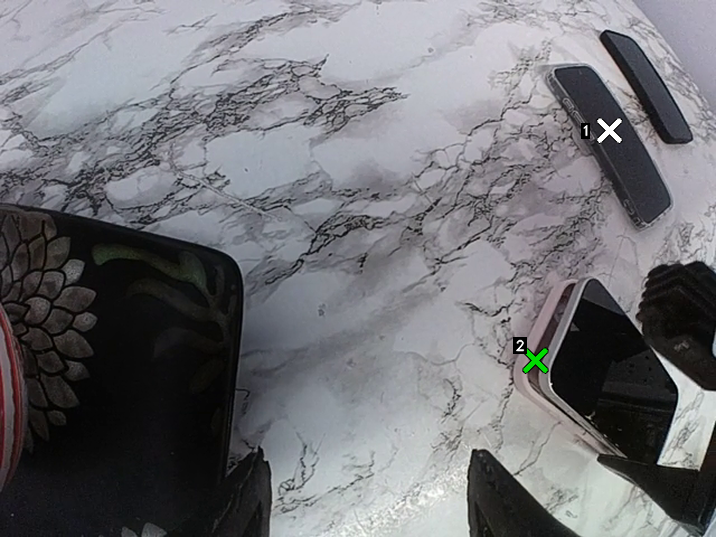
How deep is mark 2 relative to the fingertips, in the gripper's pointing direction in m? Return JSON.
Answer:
{"result_m": 0.08}
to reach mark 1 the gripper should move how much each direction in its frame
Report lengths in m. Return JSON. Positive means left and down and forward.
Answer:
{"left_m": -0.20, "down_m": -0.09, "forward_m": 0.22}
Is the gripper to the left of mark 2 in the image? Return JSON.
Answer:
{"result": true}
